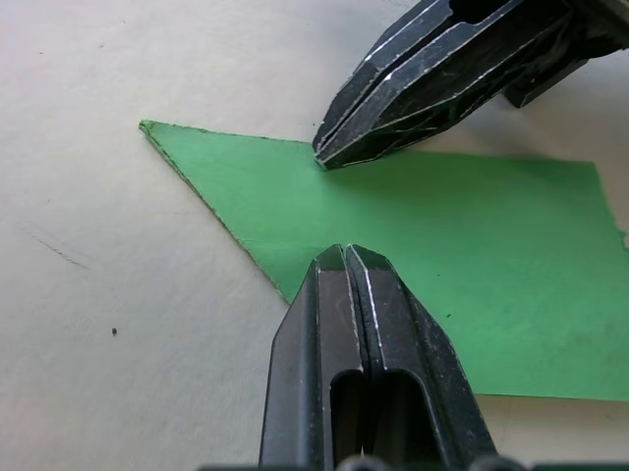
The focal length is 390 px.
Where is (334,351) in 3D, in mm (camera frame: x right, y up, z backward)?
(3, -19, -61)

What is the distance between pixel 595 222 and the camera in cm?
12.0

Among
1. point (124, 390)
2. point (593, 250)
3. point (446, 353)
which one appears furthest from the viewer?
point (593, 250)

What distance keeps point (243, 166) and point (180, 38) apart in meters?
0.058

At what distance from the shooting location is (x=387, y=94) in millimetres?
100

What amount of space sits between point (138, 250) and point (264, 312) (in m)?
0.036

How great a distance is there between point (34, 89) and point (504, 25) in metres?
0.136

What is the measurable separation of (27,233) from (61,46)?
0.070 meters

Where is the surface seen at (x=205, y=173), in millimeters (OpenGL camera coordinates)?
(-31, 17, -110)

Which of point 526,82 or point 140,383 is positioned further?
point 526,82

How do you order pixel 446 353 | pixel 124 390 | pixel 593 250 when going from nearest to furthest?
pixel 446 353 → pixel 124 390 → pixel 593 250

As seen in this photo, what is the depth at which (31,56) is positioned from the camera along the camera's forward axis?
0.409ft

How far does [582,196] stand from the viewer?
12.3 centimetres

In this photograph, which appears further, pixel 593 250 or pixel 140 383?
pixel 593 250

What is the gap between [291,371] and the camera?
0.060 metres

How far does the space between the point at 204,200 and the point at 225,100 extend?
37 mm

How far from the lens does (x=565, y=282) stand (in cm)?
11.0

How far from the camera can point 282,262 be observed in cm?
10.1

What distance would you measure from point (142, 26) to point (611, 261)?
172mm

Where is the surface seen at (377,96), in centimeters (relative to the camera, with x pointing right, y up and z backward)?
(1.7, 3.6, -10.1)

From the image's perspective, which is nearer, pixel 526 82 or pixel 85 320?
pixel 85 320

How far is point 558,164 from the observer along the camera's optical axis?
0.127 meters

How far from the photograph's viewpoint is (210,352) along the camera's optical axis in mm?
91
